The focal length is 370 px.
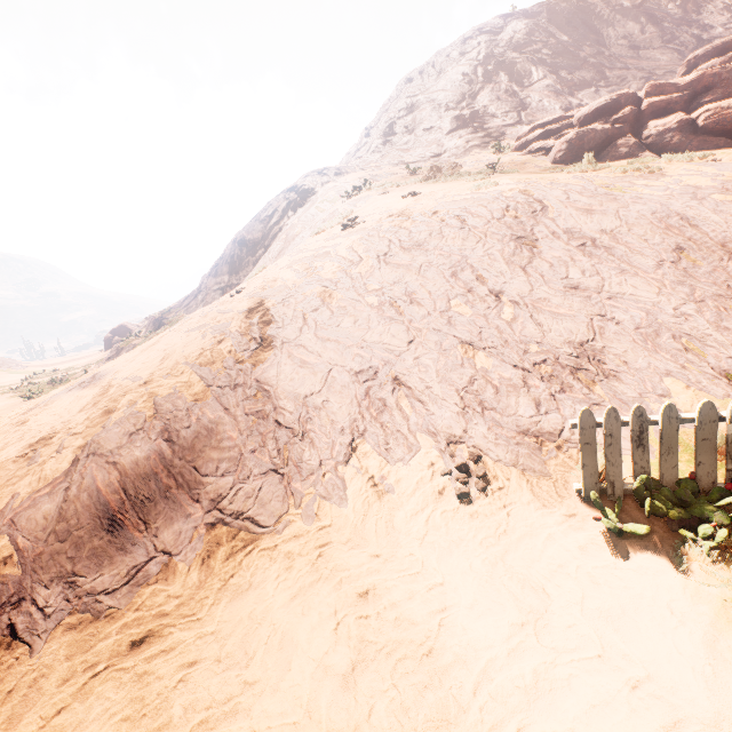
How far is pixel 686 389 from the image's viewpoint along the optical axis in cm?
482

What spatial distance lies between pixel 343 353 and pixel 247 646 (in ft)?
13.0

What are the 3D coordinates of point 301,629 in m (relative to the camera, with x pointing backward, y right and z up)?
(-2.95, -0.52, -2.13)

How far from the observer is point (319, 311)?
6.97 metres

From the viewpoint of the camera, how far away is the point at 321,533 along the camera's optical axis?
3990 millimetres

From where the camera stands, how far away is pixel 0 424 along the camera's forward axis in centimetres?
624

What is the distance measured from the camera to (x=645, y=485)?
321 centimetres

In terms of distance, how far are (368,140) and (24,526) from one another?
37570 millimetres

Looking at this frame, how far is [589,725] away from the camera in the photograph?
204 cm

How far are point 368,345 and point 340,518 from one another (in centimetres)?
286

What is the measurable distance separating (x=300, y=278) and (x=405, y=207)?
4.19 meters

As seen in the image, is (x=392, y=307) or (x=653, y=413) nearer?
(x=653, y=413)

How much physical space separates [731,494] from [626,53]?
42916 millimetres

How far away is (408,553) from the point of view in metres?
3.53

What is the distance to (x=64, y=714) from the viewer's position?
2662 millimetres

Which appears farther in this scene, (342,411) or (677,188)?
(677,188)

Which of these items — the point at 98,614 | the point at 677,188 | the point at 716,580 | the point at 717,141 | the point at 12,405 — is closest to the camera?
the point at 716,580

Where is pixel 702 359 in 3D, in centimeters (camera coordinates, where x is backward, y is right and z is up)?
(-513, 472, 9)

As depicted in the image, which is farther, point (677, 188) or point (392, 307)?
point (677, 188)

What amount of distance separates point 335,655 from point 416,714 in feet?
2.32

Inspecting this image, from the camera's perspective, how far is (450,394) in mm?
5180

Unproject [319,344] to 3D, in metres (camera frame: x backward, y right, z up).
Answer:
(-6.23, -0.79, 0.36)

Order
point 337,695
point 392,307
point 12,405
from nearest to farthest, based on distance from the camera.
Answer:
point 337,695
point 392,307
point 12,405
